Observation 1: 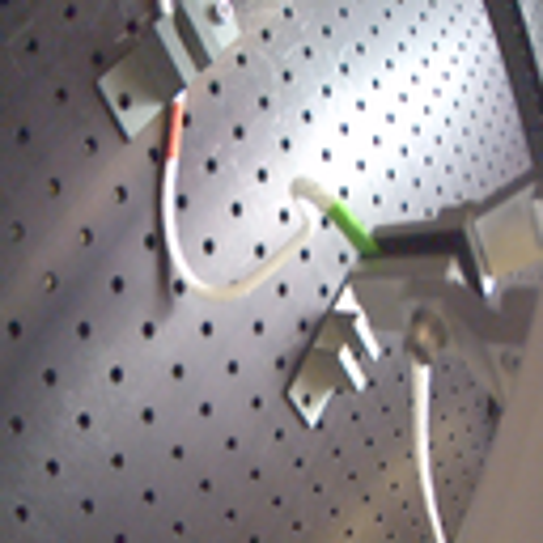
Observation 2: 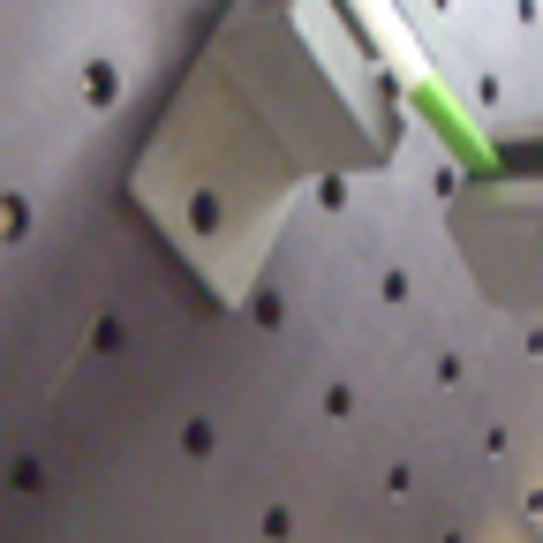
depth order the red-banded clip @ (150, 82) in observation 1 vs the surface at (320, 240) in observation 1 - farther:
The surface at (320, 240) in observation 1
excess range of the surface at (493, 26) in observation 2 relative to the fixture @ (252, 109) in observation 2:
1.7 inches
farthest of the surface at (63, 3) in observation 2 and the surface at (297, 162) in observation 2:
The surface at (297, 162) in observation 2
